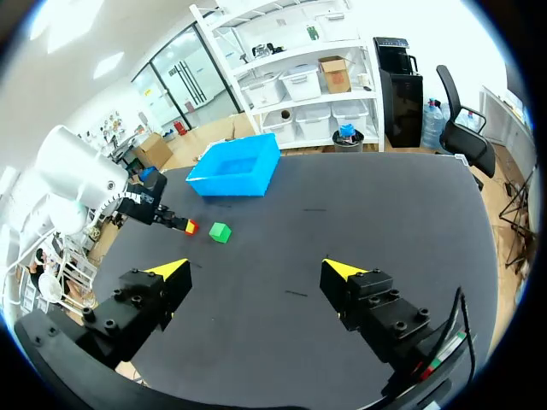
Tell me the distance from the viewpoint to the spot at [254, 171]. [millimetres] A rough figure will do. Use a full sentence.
The camera is separated from the spot at [254, 171] by 375 mm.
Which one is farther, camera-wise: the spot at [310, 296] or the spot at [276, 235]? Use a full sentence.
Between the spot at [310, 296] and the spot at [276, 235], the object deeper in the scene is the spot at [276, 235].
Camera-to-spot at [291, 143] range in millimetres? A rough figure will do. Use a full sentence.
The camera is separated from the spot at [291, 143] by 1598 mm.
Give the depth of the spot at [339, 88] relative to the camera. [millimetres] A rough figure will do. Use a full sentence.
From the lens, the spot at [339, 88] is about 1053 mm away.
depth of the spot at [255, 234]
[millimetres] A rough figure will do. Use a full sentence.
Looking through the camera, the spot at [255, 234] is about 352 mm away.
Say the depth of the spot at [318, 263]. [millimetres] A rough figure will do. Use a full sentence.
In camera coordinates, the spot at [318, 263] has a depth of 264 mm.
